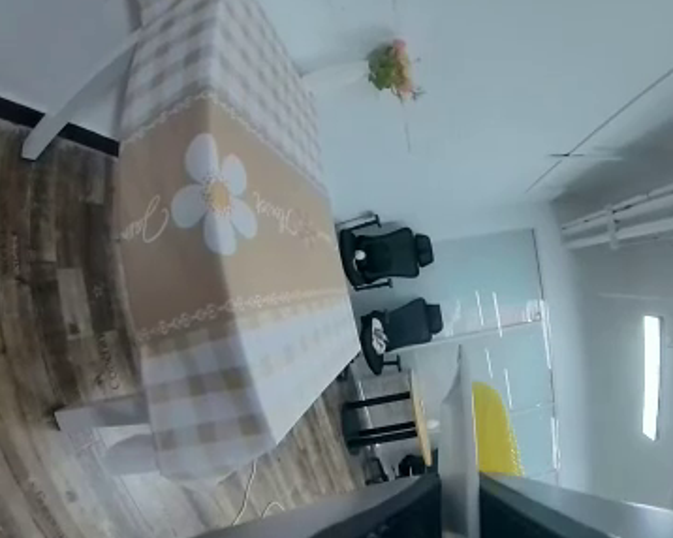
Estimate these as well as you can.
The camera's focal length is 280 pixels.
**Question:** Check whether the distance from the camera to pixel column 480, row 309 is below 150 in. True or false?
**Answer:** true

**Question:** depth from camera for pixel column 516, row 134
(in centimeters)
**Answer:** about 133.2 cm

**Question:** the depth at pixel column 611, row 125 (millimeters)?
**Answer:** about 1082 mm

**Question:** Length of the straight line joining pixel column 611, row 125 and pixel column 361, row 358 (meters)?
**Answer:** about 3.009 m

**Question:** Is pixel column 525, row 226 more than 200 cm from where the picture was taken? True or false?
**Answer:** true

